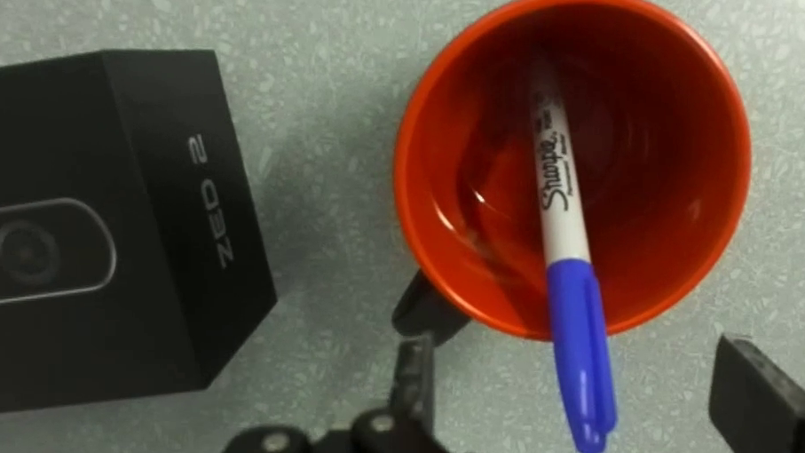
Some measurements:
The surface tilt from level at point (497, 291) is 86 degrees.
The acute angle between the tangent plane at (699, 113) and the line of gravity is 7 degrees.
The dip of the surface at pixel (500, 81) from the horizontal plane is 18 degrees.
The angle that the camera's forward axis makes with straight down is 16 degrees.
